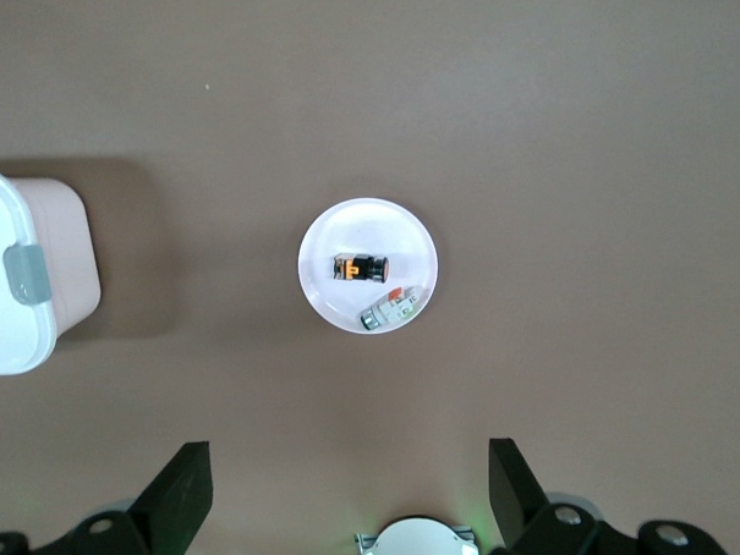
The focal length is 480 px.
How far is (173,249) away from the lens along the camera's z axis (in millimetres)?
657

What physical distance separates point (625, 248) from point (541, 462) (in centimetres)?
33.7

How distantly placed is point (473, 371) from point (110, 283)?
531mm

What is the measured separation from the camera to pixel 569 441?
688 mm

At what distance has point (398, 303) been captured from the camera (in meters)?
0.625

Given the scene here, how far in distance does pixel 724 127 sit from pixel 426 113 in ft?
1.201

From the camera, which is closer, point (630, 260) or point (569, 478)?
point (630, 260)

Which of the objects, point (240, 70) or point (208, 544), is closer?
point (240, 70)

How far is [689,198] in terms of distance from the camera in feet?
1.931

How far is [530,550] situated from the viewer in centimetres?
9.0

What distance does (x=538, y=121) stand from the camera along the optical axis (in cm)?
58.0

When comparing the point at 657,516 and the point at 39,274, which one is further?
the point at 657,516

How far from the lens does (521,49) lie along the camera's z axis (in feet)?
1.841

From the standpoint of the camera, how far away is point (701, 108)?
561 millimetres

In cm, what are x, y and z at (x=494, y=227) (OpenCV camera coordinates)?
(16.4, -6.5, 61.7)

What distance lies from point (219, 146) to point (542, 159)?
1.360 feet

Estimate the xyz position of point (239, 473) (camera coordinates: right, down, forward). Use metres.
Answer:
(-0.205, 0.308, 0.744)

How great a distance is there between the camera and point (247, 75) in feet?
1.944

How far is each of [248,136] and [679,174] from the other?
54.9 centimetres

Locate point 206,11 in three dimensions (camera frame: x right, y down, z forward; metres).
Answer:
(-0.200, -0.325, 0.577)

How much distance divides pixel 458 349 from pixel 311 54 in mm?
431

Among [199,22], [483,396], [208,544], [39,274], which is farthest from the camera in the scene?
[208,544]

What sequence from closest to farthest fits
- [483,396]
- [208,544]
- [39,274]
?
1. [39,274]
2. [483,396]
3. [208,544]
